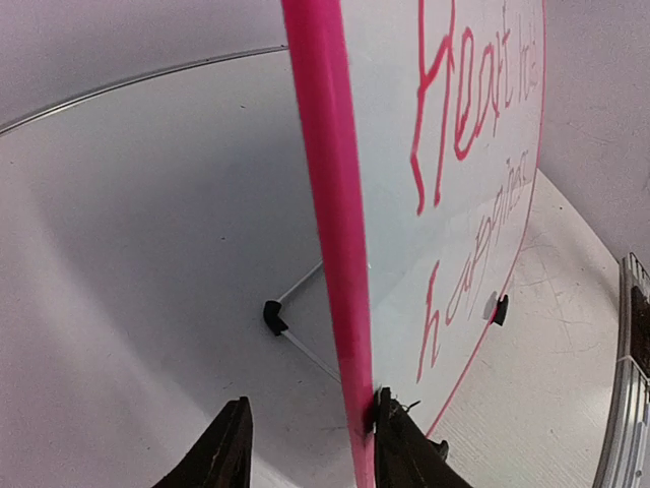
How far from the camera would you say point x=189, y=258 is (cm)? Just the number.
24.4

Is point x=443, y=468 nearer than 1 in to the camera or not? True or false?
False

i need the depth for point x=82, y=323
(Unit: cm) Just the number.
18.9

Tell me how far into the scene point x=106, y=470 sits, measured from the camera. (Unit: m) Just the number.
0.146

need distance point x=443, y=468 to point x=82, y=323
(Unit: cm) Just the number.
22.4

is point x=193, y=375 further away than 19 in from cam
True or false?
False

